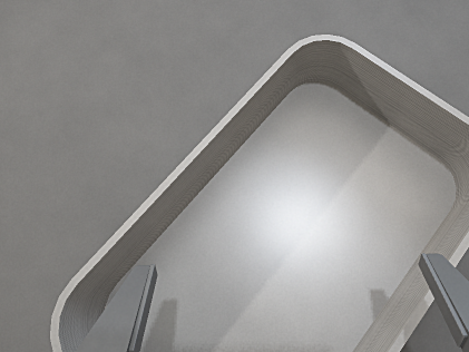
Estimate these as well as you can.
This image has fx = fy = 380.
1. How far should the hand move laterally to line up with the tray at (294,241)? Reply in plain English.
Taken left-right from the claw, the tray at (294,241) is located 0.9 cm right.
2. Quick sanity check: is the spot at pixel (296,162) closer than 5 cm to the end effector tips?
Nope.
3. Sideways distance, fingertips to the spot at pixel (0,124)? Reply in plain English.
The arm's lateral step to align the jaws with the spot at pixel (0,124) is 15.0 cm left.
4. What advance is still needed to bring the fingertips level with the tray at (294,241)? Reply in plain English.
The gripper's remaining advance to be level with the tray at (294,241) is 5.0 cm.
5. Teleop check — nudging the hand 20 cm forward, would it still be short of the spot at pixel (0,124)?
Nope.
